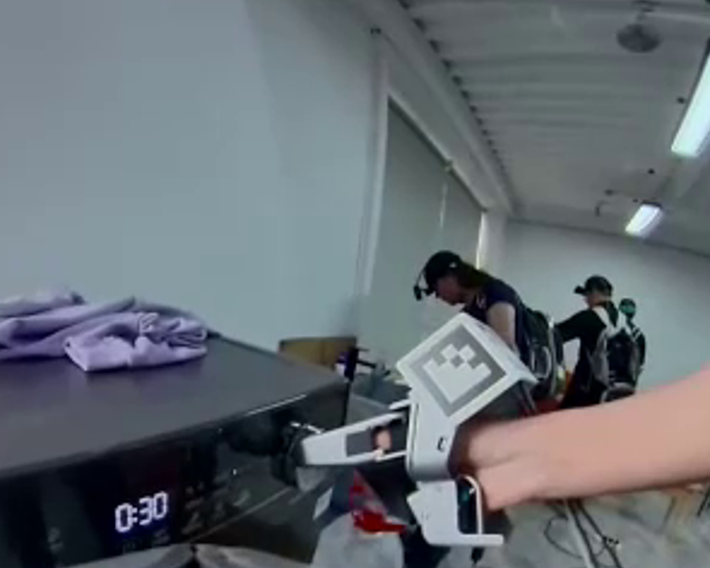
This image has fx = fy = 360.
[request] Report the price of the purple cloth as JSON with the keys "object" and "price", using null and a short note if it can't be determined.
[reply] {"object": "purple cloth", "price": null, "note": "The price can't be told from the photo."}
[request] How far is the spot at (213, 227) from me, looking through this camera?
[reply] Approximately 43.1 inches.
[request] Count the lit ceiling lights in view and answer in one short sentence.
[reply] There are two lit ceiling lights in view.
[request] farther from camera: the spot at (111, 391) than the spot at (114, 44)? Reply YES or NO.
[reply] NO.
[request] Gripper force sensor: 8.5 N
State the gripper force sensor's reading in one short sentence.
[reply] The gripper force sensor reads 8.5 N.
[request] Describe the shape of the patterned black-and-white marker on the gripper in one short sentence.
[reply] The marker is square.
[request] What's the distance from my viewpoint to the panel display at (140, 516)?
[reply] Maybe 6.5 inches.
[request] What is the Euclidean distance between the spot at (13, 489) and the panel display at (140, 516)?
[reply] Roughly 3.4 inches in a straight line.
